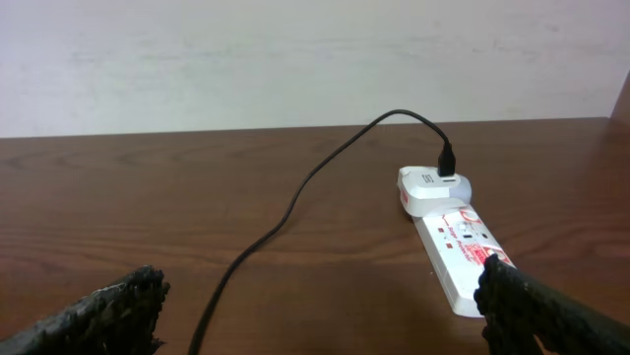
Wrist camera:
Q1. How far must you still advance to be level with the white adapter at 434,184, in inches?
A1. About 8.8 in, forward only.

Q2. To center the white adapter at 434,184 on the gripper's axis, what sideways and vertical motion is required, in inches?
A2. You'd move 4.9 in right and 2.9 in down.

